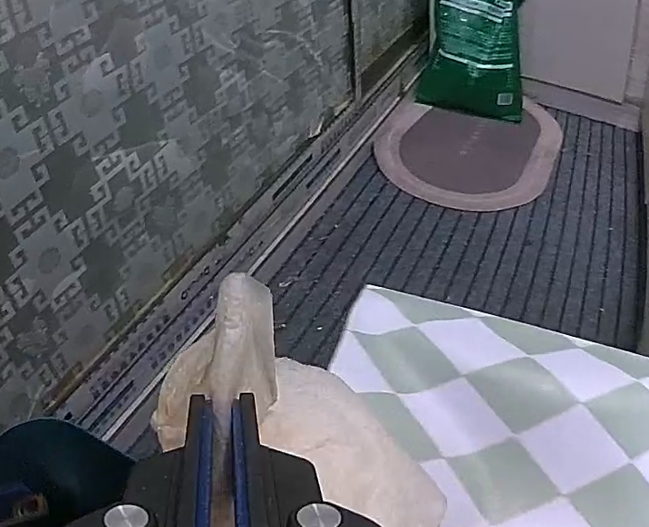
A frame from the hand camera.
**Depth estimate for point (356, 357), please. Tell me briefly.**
The distance between the lens and point (356, 357) is 20.4 cm.

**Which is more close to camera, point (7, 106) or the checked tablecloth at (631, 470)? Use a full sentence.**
Of point (7, 106) and the checked tablecloth at (631, 470), the lower depth value goes to the checked tablecloth at (631, 470).

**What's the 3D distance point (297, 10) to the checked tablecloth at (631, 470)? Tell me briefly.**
Straight-line distance, point (297, 10) to the checked tablecloth at (631, 470): 78.0 cm.

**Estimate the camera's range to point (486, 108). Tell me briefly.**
Point (486, 108) sits 126.2 cm from the camera.

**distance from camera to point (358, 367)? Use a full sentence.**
From where the picture was taken, point (358, 367) is about 20.1 cm away.

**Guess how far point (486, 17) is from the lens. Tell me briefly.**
Point (486, 17) sits 116.6 cm from the camera.

